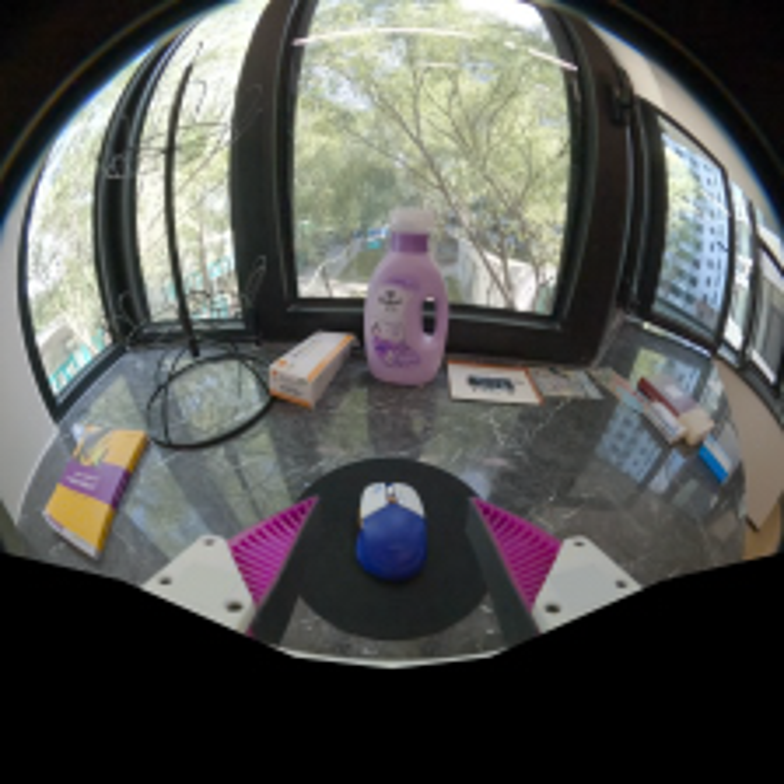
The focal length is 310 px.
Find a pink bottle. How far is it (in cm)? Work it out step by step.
Position in the image: (397, 348)
Opposite edges: (369, 295), (446, 295)
Size in pixels = 446 - 369 = 77 px
Actual size ≈ 11.3 cm
Depth = focal length × actual size / size in pixels = 310 × 11.3 / 77 = 45.5 cm
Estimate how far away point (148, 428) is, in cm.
37.7
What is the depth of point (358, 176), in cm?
45.7
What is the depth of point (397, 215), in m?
0.366
